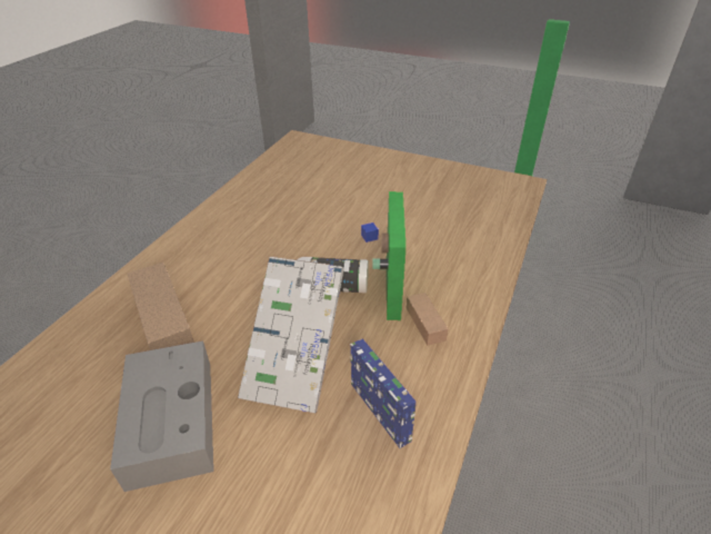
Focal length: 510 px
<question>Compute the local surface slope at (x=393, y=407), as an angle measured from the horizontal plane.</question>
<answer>89°</answer>
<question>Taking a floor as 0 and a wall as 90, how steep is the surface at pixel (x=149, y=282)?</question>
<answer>0°</answer>
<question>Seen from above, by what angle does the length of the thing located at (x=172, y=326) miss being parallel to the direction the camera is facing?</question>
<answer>28°</answer>
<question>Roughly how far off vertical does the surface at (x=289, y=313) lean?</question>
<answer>54°</answer>
